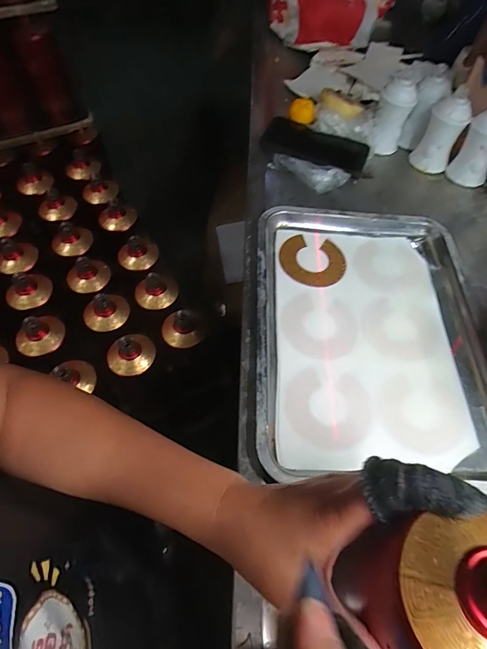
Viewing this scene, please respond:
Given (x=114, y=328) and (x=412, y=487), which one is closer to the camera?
(x=412, y=487)

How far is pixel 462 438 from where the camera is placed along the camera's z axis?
14.76 inches

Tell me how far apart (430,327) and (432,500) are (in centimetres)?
29.5

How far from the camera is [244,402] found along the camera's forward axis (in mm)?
386

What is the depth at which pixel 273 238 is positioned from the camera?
1.638 ft

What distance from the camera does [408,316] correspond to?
1.463ft

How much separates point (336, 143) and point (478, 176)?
22.0 centimetres

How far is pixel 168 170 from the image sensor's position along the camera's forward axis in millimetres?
1128

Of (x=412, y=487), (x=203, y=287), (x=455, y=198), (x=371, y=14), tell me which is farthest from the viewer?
(x=203, y=287)

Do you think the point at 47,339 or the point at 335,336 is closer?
the point at 335,336

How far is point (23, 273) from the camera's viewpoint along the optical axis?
2.396 ft

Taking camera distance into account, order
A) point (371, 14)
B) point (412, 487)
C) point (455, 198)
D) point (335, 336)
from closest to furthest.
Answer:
point (412, 487) → point (335, 336) → point (455, 198) → point (371, 14)

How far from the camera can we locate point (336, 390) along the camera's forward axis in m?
0.397

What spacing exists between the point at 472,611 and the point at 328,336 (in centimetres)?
29.0

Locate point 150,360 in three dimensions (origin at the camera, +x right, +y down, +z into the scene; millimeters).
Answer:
(-148, 57, 632)

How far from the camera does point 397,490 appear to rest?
7.61 inches

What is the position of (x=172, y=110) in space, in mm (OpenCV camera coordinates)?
(-172, -525, 952)

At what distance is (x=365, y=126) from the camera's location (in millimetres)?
606

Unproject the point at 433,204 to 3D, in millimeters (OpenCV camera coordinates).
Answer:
(287, -181, 577)

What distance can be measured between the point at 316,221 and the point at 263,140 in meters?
0.203

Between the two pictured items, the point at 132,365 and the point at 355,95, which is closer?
the point at 132,365

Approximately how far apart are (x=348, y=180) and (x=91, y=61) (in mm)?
581

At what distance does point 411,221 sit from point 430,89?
0.763 feet
